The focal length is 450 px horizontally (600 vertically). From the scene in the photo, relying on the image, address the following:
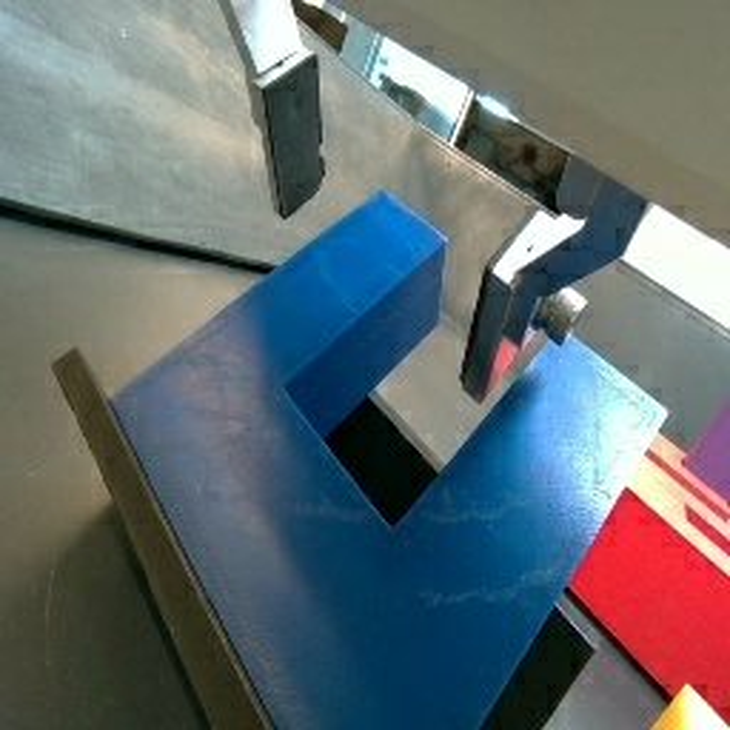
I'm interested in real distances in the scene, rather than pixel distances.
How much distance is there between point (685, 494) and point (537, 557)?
199mm

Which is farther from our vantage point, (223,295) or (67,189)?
(223,295)

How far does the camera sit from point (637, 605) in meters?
0.211

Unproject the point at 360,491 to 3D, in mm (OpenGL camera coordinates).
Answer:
(1, -31, -143)

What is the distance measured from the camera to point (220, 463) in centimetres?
15.0

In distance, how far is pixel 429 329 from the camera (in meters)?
0.171

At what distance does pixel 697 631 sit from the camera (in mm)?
198

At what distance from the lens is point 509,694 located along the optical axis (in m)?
0.118

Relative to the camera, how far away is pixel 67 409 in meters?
0.151

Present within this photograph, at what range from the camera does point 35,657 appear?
0.315ft

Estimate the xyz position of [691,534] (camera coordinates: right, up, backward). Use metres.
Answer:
(0.157, -0.060, -0.207)

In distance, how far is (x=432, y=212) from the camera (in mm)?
619

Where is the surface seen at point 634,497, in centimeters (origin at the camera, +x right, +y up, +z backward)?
(13.3, -4.8, -21.1)

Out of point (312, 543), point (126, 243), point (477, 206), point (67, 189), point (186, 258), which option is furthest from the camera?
point (477, 206)

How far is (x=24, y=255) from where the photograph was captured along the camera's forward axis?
0.203m

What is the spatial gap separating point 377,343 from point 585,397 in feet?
0.276

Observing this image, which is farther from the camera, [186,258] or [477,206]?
[477,206]

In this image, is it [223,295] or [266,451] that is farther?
[223,295]

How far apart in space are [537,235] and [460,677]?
10.1 cm

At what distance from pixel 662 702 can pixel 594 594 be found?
41 mm

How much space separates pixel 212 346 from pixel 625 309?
0.472 m

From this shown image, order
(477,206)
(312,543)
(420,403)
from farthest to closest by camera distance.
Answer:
(477,206) > (420,403) > (312,543)

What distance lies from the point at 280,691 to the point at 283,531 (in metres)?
0.034
